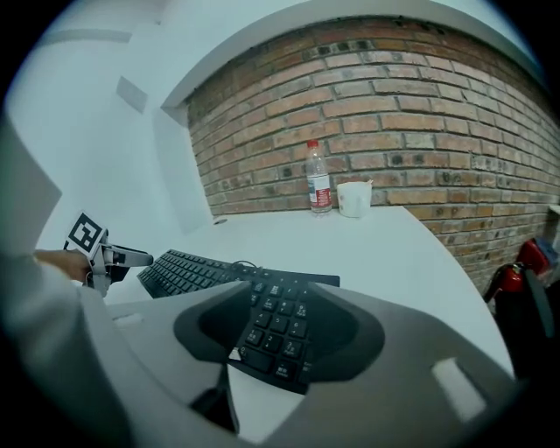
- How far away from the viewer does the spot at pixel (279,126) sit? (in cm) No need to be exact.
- 41 centimeters
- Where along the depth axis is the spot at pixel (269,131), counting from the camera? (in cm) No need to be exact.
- 43 centimeters
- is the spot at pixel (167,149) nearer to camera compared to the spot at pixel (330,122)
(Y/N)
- N
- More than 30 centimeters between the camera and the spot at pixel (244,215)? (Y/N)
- Y
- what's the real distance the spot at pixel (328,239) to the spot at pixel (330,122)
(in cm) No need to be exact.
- 36 centimeters
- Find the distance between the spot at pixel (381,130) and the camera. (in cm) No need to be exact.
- 29 centimeters
